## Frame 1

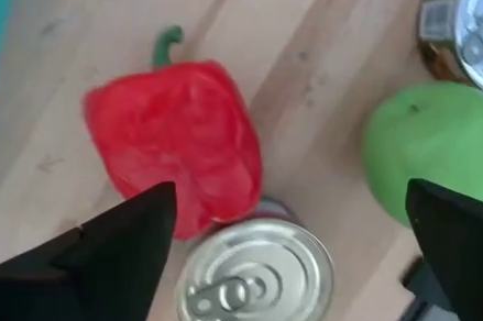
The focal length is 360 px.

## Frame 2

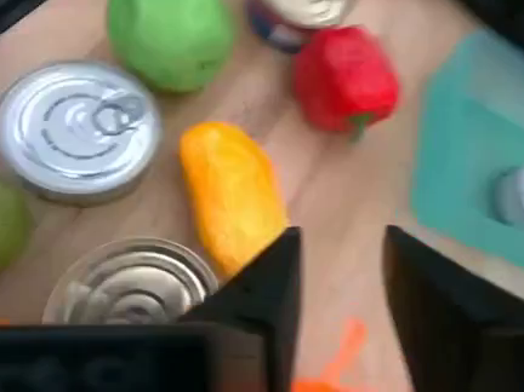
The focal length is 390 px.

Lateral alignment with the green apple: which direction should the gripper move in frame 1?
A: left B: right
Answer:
B: right
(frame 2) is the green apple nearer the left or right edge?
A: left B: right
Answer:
A: left
